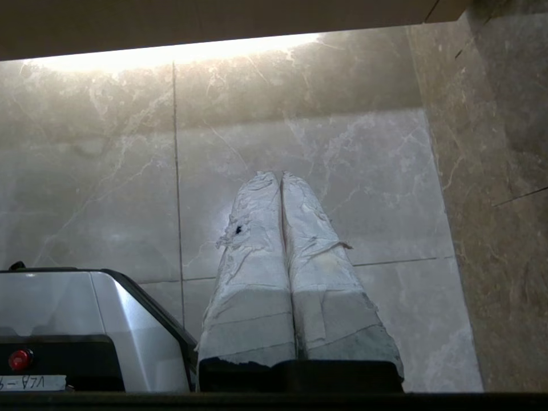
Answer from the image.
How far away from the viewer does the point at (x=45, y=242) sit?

The point at (x=45, y=242) appears at a camera distance of 72.3 cm.

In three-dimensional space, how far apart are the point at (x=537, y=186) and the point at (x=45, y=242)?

distance from the point at (x=537, y=186) to the point at (x=45, y=242) is roughly 87.7 cm

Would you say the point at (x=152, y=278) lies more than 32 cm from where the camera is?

Yes.

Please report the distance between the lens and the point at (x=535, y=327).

The depth of the point at (x=535, y=327) is 60.9 cm.

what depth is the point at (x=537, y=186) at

In this image, the depth of the point at (x=537, y=186) is roughly 58.3 cm.

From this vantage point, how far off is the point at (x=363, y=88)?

Seen from the camera, the point at (x=363, y=88) lies at a depth of 87.0 cm.

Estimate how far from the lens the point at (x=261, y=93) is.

Measured from the camera, the point at (x=261, y=93) is 84.4 cm away.

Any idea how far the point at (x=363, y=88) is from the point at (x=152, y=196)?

Straight-line distance, the point at (x=363, y=88) to the point at (x=152, y=196): 53.3 cm.

